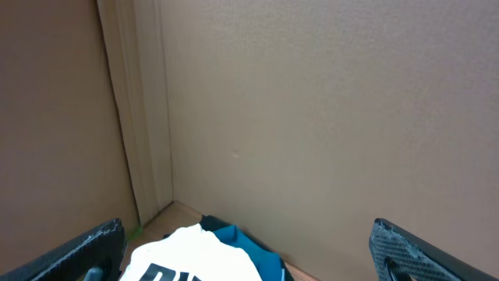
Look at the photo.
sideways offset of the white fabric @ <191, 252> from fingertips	0.10 meters to the left
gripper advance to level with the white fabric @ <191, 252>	0.24 meters
